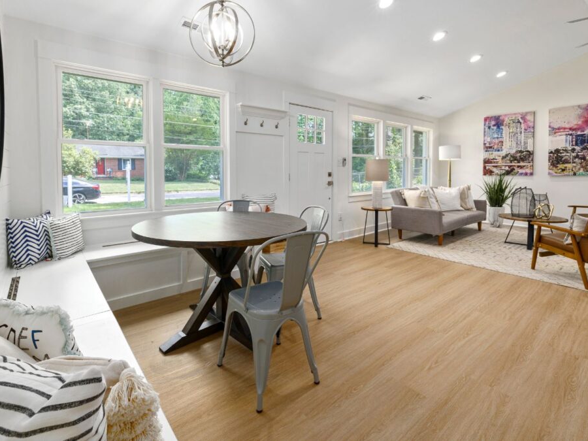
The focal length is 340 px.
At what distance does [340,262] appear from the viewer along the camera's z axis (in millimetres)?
4389

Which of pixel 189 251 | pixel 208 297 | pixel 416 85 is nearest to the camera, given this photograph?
pixel 208 297

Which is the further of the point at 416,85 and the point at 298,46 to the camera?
the point at 416,85

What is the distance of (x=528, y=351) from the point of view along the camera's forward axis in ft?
7.35

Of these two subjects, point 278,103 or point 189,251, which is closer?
point 189,251

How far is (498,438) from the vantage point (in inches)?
60.0

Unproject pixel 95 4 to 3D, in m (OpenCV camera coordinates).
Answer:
(-1.64, -1.79, 2.76)

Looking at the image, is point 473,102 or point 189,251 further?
point 473,102

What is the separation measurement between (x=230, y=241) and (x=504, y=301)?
2655 millimetres

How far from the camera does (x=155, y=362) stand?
2.12 m

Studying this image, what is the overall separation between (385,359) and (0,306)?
1979 millimetres

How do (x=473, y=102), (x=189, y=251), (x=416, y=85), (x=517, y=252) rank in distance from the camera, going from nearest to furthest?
(x=189, y=251), (x=517, y=252), (x=416, y=85), (x=473, y=102)

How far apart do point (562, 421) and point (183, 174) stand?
12.1 ft

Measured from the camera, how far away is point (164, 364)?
2.10 metres

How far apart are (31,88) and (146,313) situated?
2.12 m

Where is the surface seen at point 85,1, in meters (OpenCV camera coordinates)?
(-1.69, -1.77, 2.71)

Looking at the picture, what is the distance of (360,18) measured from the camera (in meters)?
3.72

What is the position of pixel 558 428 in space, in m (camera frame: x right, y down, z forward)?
(1.23, 0.97, 1.58)

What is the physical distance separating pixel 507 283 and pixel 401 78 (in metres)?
3.57

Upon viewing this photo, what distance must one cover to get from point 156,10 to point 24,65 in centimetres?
118

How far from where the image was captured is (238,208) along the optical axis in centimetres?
350

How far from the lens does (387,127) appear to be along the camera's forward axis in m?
6.72

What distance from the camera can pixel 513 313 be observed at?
9.28ft
